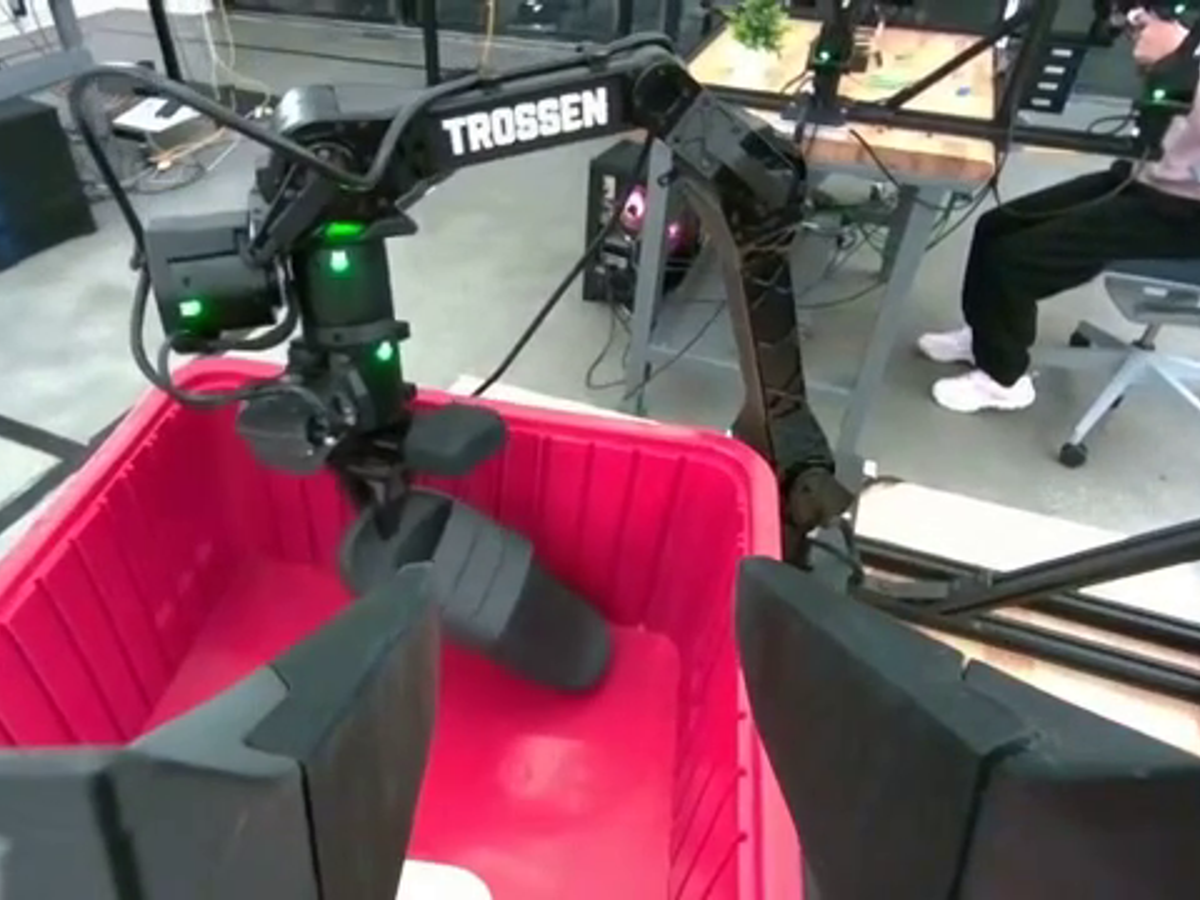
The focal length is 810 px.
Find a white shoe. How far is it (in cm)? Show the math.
Position in the image: (968, 391)
Opposite edges: (933, 391), (1033, 391)
Size in the image = 1033 - 933 = 100 px
True size ≈ 27.5 cm
Distance = focal length * true size / size in the image = 810 * 27.5 / 100 = 222.8 cm
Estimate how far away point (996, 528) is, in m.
0.778
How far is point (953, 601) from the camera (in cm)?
67.5
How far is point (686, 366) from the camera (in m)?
2.351
